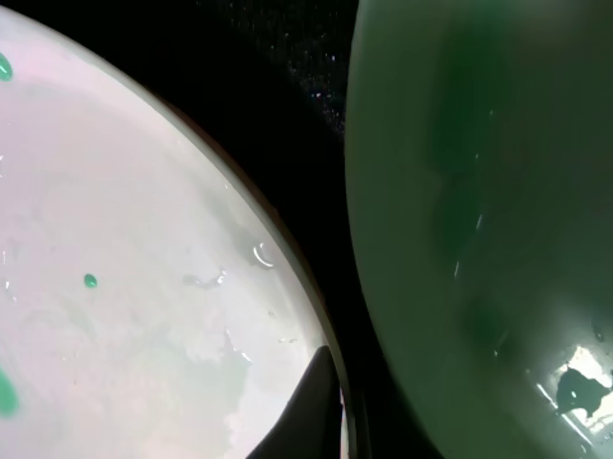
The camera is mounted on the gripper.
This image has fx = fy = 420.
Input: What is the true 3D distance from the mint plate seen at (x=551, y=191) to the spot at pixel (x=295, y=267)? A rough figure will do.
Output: About 6 centimeters, straight-line.
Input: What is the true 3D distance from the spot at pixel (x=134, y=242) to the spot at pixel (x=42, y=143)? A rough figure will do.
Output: About 3 centimeters, straight-line.
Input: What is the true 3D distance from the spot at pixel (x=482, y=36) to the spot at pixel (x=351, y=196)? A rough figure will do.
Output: About 4 centimeters, straight-line.
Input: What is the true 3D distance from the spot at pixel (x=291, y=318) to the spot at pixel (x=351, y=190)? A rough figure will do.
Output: About 3 centimeters, straight-line.
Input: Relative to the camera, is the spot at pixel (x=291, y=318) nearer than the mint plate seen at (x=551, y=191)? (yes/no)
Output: No
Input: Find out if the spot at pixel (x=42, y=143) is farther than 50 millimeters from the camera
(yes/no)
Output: Yes
